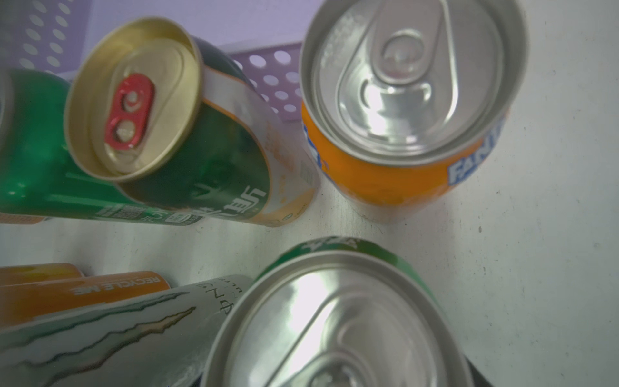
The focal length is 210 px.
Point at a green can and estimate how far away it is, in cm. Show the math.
Pixel: (172, 129)
Edges: (153, 206), (236, 66)
Apparent size = √((236 - 153)² + (206 - 66)²) = 163 px
Real size ≈ 5.5 cm
Distance from the camera = focal length × real size / apparent size = 210 × 5.5 / 163 = 7.1 cm
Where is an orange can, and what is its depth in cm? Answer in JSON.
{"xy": [87, 291], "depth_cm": 12.6}
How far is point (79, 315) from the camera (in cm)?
7.9
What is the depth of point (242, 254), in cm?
17.8
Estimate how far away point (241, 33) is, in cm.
20.8
